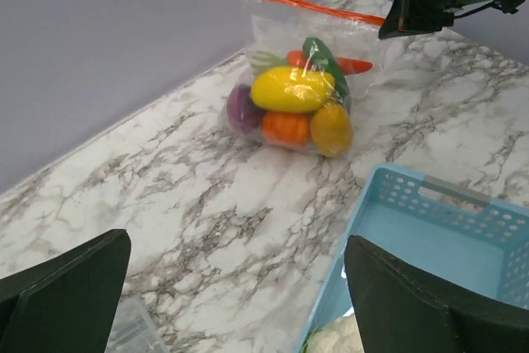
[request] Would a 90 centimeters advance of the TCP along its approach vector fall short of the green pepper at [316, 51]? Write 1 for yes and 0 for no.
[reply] 0
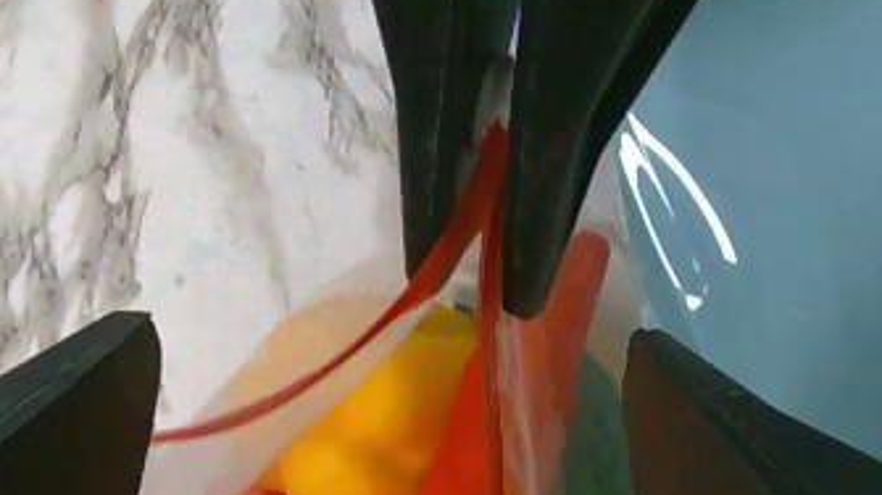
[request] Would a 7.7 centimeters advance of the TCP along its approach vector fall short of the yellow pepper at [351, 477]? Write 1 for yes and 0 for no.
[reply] 0
